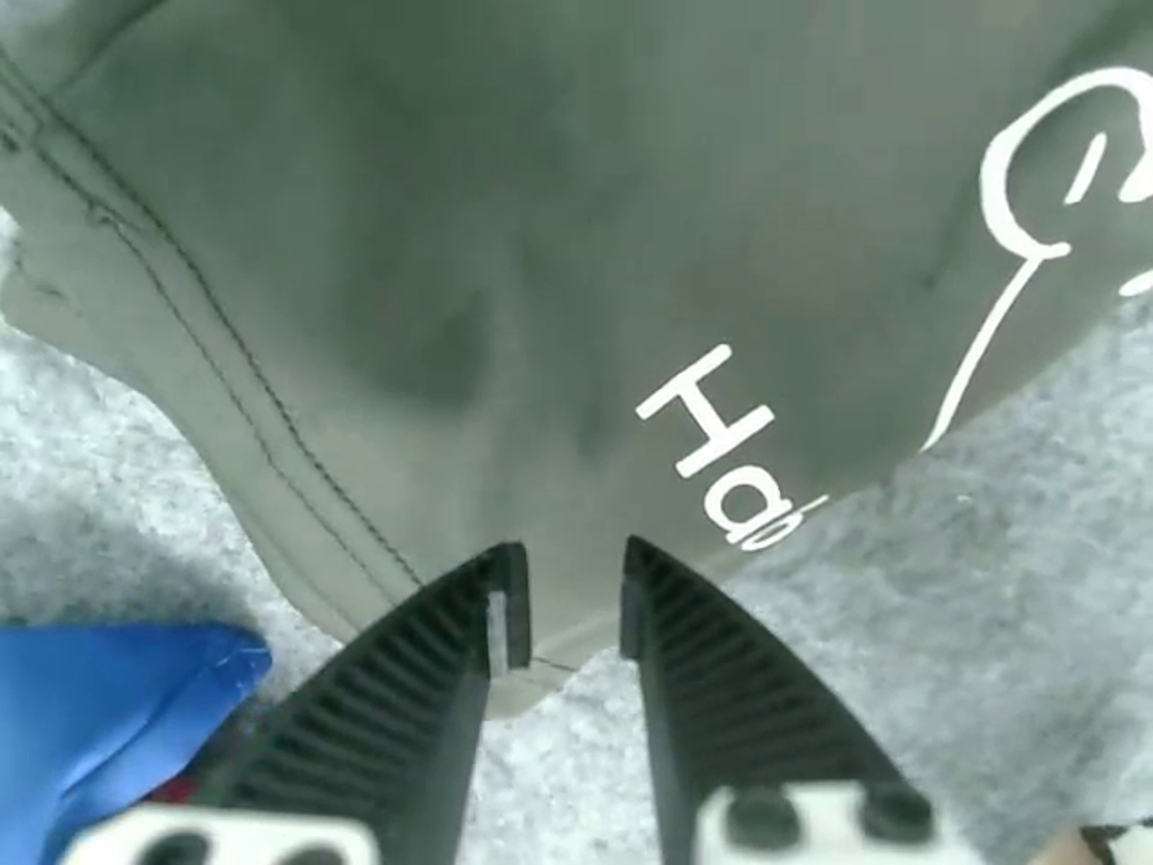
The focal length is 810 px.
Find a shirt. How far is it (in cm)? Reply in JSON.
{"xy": [541, 273], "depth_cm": 14.6}
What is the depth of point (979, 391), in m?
0.168
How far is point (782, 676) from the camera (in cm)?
9.7
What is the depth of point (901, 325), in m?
0.155
